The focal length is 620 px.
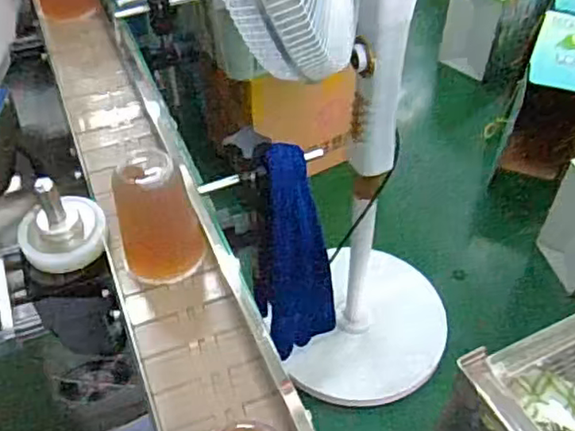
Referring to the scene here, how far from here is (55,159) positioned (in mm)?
1052

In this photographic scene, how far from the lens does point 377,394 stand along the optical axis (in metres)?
1.450

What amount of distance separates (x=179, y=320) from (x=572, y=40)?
1.777 meters

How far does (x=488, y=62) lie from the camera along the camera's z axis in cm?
221.6

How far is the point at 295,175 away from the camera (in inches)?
28.13

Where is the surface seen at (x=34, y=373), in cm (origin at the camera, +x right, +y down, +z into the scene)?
(-47.3, 29.5, 112.8)

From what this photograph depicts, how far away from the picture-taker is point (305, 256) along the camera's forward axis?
30.33 inches

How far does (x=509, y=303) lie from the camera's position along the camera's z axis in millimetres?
1732

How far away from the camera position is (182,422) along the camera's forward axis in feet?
1.696

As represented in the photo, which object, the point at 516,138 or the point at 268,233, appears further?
the point at 516,138

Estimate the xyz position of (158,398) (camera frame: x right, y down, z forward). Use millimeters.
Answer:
(-113, 160, 529)

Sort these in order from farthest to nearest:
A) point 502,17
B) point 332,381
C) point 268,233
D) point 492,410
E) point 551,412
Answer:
1. point 502,17
2. point 332,381
3. point 268,233
4. point 551,412
5. point 492,410

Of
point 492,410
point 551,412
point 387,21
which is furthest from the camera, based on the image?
point 387,21

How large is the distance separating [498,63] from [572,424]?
1.970 metres

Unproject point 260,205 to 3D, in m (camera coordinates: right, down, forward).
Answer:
(-0.031, -0.010, 0.725)

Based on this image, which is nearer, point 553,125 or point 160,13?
point 160,13

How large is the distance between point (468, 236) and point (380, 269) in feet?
1.363

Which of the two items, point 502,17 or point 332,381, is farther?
point 502,17

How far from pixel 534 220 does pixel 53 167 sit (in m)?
1.223

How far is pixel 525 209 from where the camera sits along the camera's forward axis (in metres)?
1.687

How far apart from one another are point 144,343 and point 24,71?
660mm

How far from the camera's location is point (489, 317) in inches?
69.79

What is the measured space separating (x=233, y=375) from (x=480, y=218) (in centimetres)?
138.7
